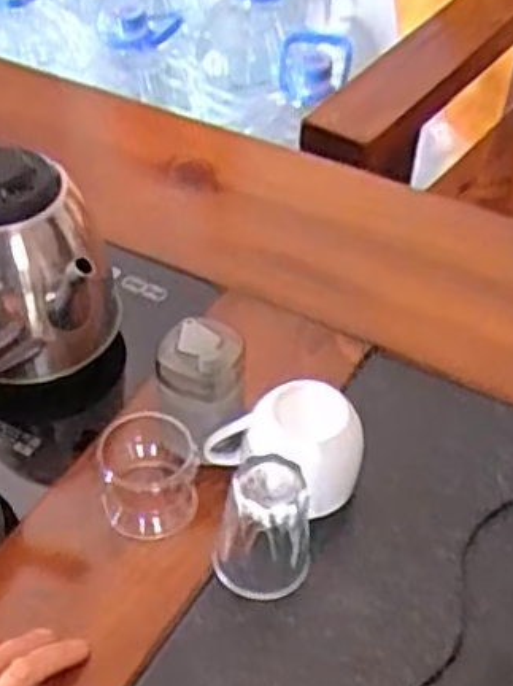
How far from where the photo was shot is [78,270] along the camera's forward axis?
0.597 metres

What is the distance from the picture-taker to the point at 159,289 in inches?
30.67

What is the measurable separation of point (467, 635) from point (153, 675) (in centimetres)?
18.7

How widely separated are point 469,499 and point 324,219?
13.29 inches

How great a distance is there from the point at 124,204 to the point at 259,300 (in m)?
0.175

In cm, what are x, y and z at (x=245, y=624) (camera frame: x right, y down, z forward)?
(-0.6, 17.0, 56.0)

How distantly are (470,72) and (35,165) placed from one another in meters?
0.738

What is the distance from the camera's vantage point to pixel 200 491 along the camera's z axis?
24.88 inches

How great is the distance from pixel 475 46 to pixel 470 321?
56.4 cm

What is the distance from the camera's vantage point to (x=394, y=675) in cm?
54.0

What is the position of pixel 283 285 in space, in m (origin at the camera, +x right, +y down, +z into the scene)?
(0.021, -0.046, 0.804)

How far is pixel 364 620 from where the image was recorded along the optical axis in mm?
563

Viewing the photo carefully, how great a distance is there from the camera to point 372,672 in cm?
54.1

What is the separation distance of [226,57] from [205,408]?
1.496 metres

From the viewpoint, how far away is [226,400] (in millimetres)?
609

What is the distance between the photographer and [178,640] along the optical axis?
1.816 ft

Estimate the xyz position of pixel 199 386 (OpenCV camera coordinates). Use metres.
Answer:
(-0.036, 0.028, 0.599)

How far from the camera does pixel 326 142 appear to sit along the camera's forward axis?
3.535 ft
